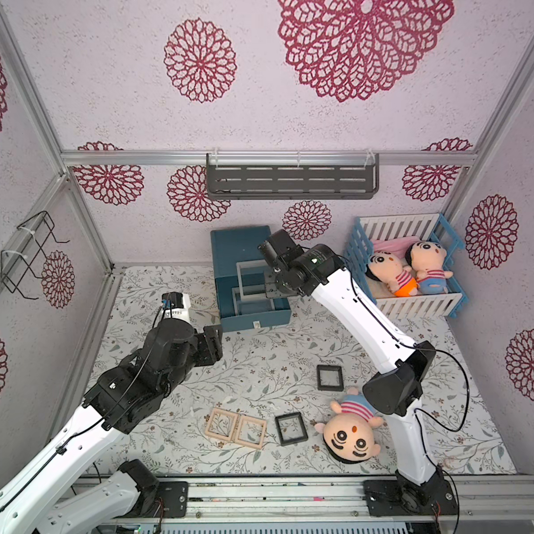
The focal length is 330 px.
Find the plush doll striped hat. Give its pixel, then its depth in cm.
(347, 434), 76.4 cm
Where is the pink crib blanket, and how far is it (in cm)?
(401, 245), 114.0 cm
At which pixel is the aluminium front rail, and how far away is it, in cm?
(213, 501), 76.6 cm
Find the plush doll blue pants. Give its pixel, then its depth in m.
(426, 258), 1.039 m
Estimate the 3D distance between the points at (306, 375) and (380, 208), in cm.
61.4
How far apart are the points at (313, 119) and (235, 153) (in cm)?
22.9
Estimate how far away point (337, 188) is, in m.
0.959
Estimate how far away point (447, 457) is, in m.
0.819
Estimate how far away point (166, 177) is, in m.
1.014
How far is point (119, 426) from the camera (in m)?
0.454
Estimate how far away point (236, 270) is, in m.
0.860
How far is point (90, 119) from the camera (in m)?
0.882
